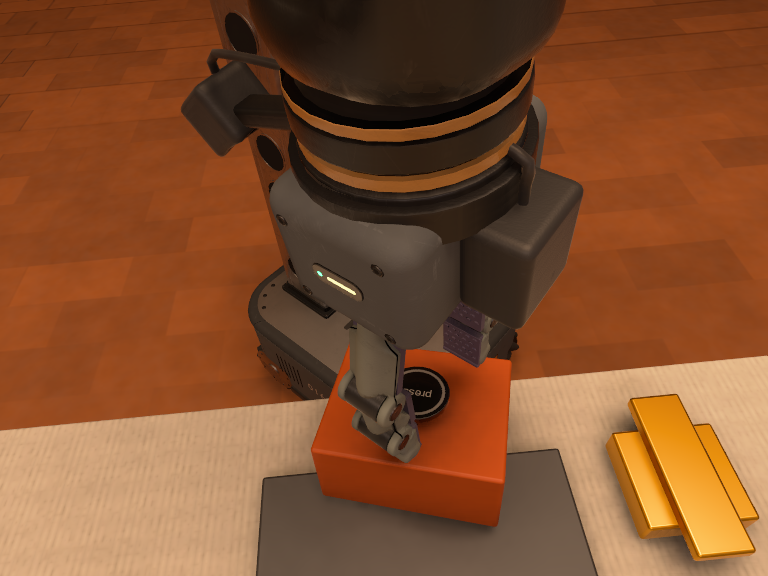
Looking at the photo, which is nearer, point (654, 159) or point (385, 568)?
point (385, 568)

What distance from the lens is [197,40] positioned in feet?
8.08

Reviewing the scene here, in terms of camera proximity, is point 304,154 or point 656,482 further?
point 656,482

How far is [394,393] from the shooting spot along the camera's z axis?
199 millimetres

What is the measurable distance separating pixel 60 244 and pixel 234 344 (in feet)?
2.32

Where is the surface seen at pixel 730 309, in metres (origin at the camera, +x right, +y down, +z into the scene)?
(0.847, 0.053, 1.303)

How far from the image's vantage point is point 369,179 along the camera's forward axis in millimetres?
126

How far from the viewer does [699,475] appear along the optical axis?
0.29 meters

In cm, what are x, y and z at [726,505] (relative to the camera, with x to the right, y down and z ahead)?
(17.9, 11.4, 27.8)

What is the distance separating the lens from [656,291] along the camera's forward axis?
1.35 meters

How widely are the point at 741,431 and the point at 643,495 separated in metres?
0.09

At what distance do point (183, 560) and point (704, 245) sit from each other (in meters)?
1.54

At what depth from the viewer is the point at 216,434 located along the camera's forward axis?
1.143 feet

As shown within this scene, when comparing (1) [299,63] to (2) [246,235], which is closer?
(1) [299,63]

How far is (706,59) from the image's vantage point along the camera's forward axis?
82.95 inches

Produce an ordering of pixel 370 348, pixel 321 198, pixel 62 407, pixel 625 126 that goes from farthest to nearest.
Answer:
pixel 625 126
pixel 62 407
pixel 370 348
pixel 321 198

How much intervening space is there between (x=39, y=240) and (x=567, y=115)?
5.832ft

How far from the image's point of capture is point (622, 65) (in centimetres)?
211.0

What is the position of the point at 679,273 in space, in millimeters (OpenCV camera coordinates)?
(769, -38, 1388)

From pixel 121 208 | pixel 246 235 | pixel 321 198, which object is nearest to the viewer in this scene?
pixel 321 198

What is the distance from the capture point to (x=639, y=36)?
2.26 metres

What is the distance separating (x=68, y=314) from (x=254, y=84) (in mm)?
1447

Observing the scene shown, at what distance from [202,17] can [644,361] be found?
2546 millimetres
